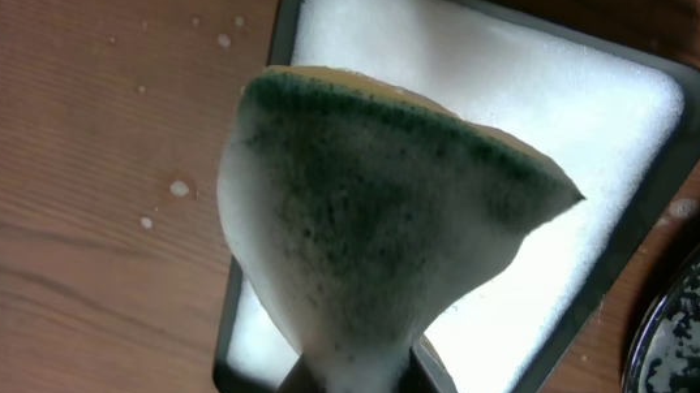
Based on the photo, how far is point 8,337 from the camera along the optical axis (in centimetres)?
34.7

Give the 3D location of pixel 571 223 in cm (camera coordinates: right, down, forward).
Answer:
(11.8, 1.4, 22.2)

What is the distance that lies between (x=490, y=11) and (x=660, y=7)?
0.09m

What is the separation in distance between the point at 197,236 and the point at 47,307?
154mm

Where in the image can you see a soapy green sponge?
(382, 219)

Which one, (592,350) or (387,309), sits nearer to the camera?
(387,309)

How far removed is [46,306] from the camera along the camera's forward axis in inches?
12.84

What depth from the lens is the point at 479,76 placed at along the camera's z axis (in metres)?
0.19

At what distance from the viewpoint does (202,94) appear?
24.0 cm

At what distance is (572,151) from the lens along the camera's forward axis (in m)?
0.20

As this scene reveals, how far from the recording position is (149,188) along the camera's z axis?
27.0 centimetres

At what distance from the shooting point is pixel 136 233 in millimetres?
286

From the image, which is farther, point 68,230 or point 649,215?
point 68,230

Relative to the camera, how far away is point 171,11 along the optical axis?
8.84 inches

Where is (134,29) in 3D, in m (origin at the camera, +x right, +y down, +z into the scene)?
(-0.116, -0.090, 0.231)

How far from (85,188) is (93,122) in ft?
0.15

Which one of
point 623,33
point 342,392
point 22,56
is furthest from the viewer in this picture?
point 22,56

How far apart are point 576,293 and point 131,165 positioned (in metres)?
0.28
